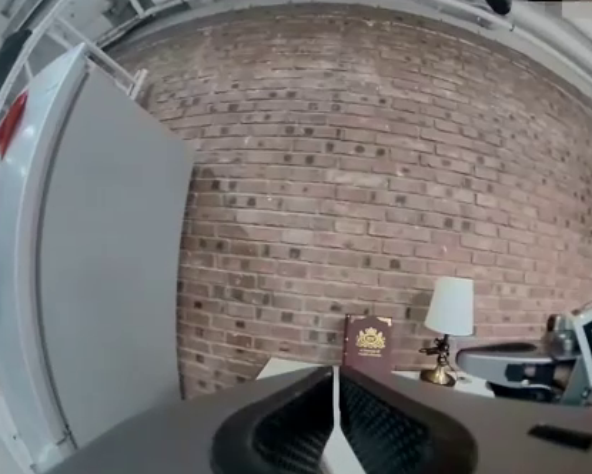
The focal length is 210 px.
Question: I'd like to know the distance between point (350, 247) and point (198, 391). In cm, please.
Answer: 89.5

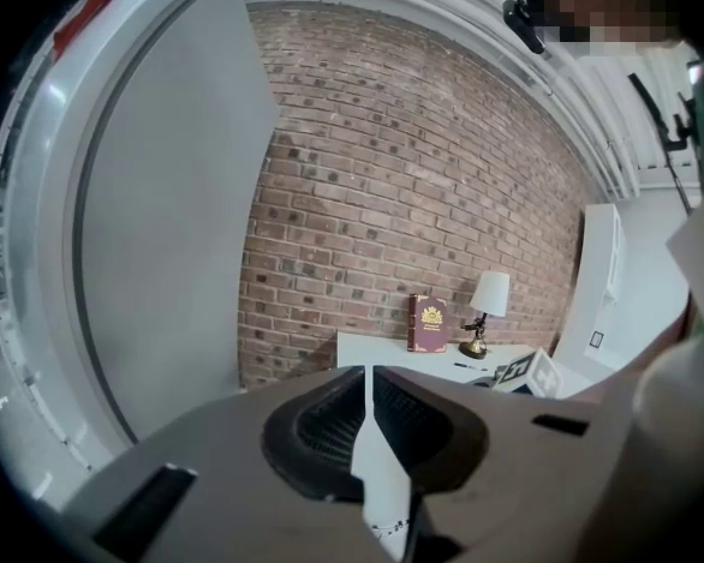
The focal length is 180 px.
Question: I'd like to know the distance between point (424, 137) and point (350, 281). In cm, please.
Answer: 67.7

